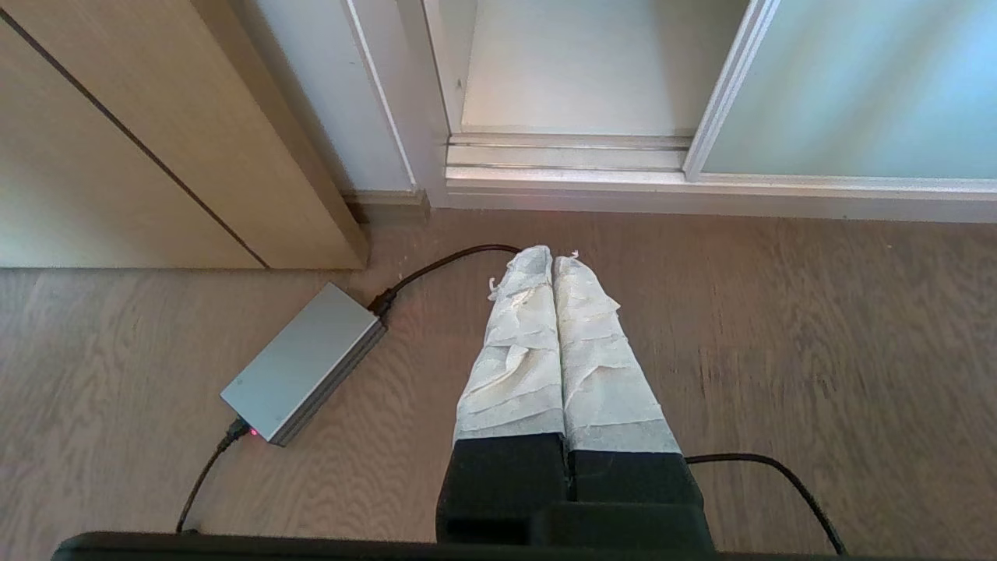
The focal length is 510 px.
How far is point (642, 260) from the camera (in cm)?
79.9
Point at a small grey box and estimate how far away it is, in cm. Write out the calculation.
Location: (282, 386)
Edges: (248, 423), (361, 306)
Span in the image = sqrt((361 - 248)**2 + (423 - 306)**2) = 163 px
Real span ~ 20.7 cm
Depth = focal length * real span / span in the image = 510 * 20.7 / 163 = 64.8 cm
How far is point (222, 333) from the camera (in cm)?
77.6
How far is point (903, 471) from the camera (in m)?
0.654
